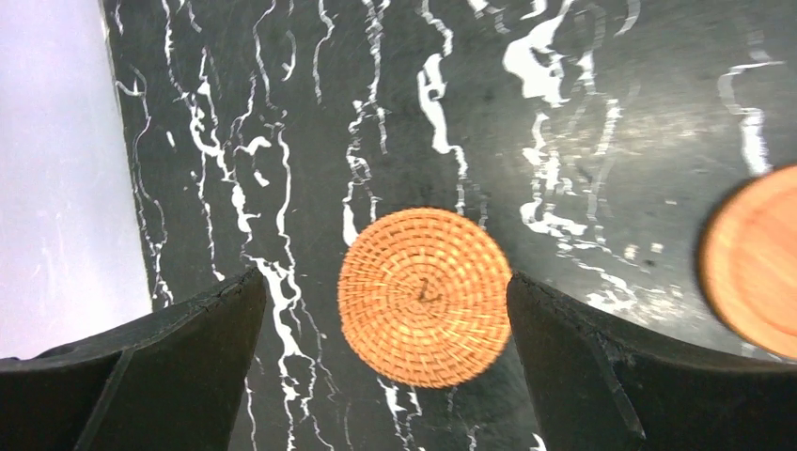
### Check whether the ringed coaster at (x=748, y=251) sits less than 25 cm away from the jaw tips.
yep

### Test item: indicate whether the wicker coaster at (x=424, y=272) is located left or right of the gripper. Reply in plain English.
Right, that's it.

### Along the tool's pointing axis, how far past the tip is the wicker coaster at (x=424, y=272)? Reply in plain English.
Around 4.0 cm to go.

